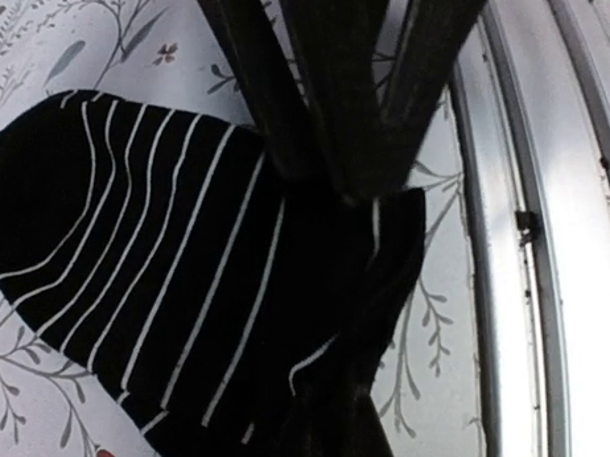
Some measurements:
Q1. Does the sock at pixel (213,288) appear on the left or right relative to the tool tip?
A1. left

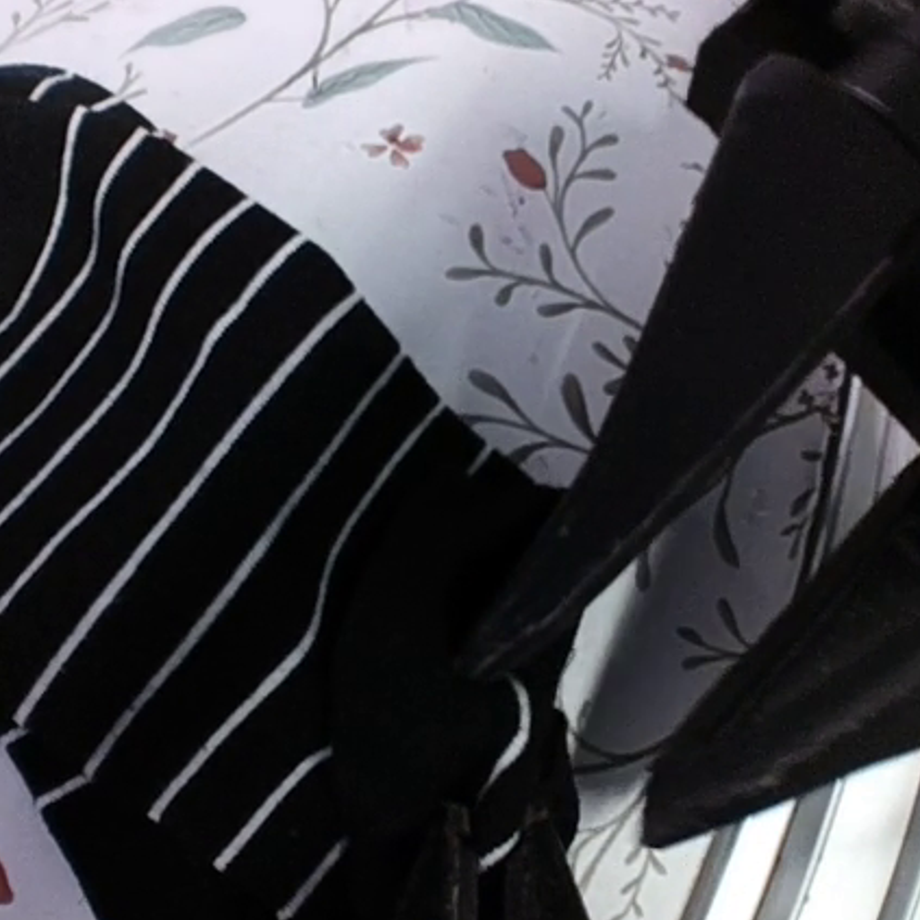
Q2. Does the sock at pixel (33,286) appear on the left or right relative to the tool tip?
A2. left

